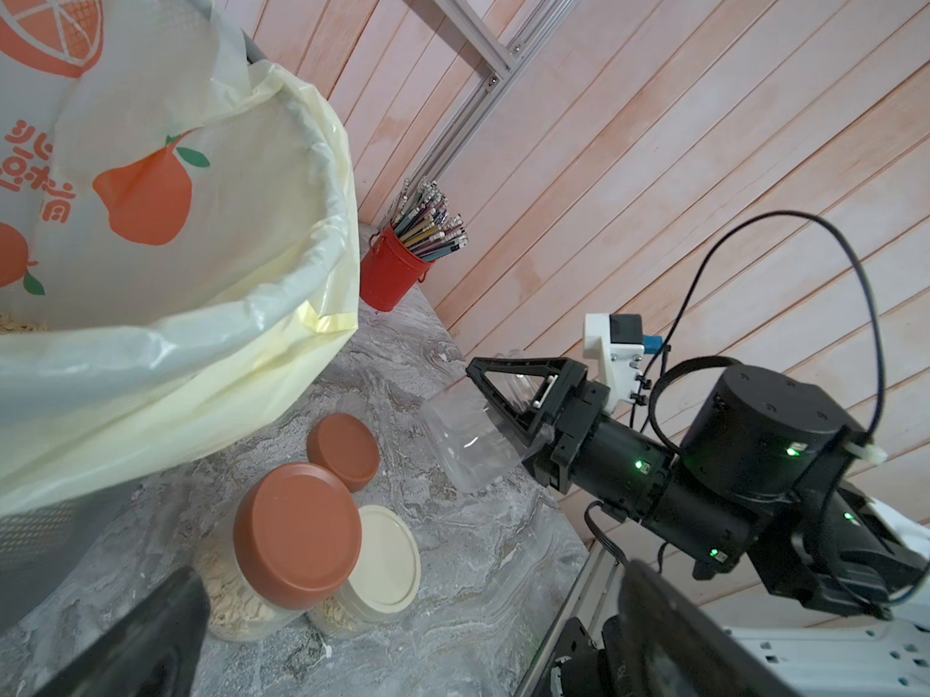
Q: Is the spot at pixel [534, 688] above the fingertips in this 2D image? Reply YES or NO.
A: NO
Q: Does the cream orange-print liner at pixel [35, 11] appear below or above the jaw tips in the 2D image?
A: above
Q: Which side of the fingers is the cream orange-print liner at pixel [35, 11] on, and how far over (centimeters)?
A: 17.1 cm left
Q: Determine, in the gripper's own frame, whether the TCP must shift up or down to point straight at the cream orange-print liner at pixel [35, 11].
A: up
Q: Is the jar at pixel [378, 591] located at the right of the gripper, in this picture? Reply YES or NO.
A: NO
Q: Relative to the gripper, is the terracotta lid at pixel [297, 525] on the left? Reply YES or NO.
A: YES
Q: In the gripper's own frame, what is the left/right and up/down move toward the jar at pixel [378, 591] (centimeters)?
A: 2.7 cm left, 20.3 cm down
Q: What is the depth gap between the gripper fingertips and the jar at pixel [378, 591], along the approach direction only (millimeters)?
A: 136 mm
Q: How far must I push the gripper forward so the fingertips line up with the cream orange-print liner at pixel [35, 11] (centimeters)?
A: 16.7 cm
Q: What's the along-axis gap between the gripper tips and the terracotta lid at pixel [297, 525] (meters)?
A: 0.121 m
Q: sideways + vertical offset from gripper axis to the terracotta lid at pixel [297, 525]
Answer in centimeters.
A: 7.4 cm left, 12.1 cm down
